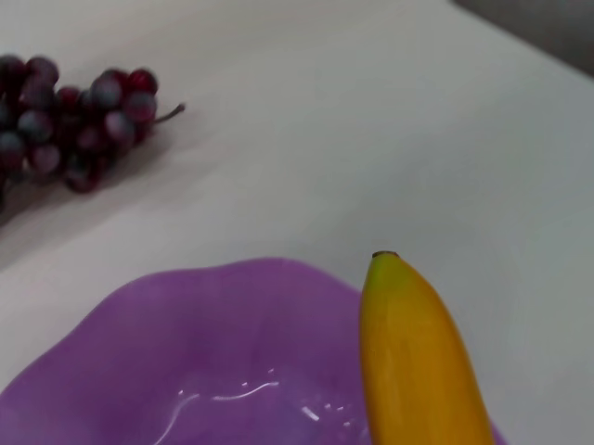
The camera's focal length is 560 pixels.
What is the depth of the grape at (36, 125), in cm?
35.5
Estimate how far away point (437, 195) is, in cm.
40.8
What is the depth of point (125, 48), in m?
0.488
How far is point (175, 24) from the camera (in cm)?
50.9
